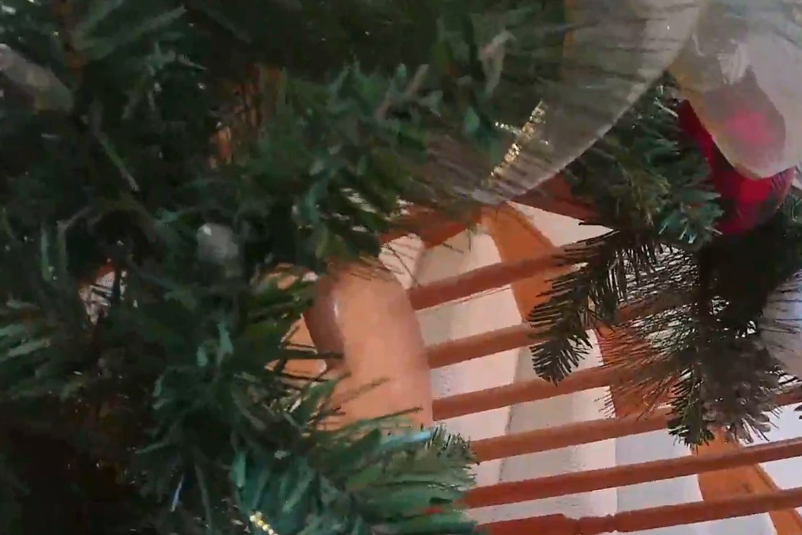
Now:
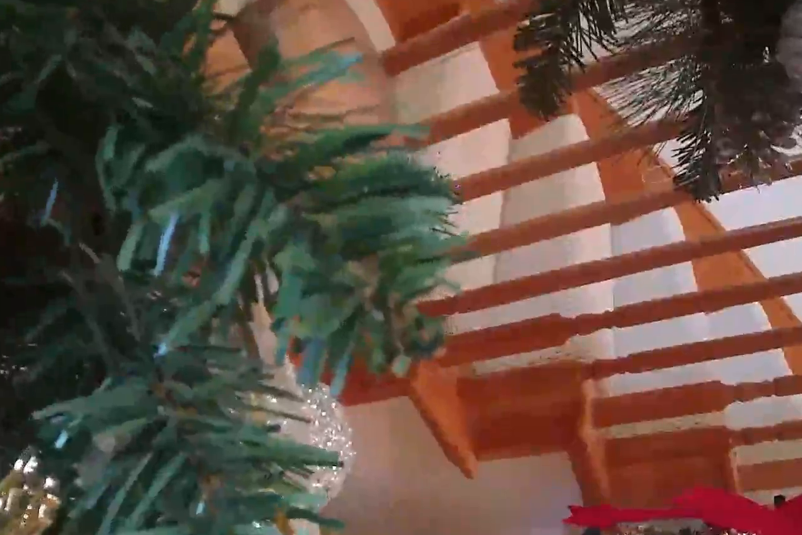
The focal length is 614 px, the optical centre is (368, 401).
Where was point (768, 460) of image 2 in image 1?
out of view
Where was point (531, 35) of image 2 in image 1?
[546, 309]
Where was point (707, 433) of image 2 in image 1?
out of view
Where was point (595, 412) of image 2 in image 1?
out of view
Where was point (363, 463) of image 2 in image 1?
out of view
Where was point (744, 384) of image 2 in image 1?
out of view
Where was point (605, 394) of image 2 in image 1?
out of view
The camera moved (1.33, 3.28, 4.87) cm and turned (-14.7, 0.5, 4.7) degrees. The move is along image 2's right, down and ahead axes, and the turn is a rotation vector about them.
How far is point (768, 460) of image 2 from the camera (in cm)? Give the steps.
Same point in image 1: out of view, so can't triangulate
Estimated depth ≈ 90.2 cm
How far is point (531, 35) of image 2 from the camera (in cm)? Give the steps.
Same point in image 1: (546, 309)
Lens distortion: too large to triangulate
Estimated depth ≈ 30.6 cm
